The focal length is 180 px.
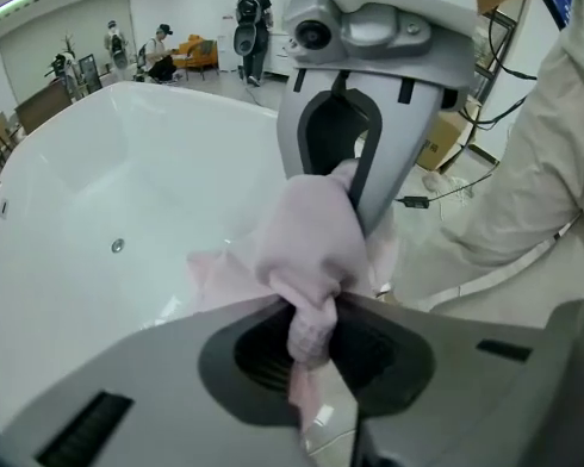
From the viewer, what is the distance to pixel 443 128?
2.810 feet

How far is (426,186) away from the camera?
108.1 centimetres

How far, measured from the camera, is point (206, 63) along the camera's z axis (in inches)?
108.15

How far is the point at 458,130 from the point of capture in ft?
2.62

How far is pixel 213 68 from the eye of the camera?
2.83 m

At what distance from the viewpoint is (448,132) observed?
856 millimetres

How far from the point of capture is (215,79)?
253.1 centimetres

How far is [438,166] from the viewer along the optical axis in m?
1.09
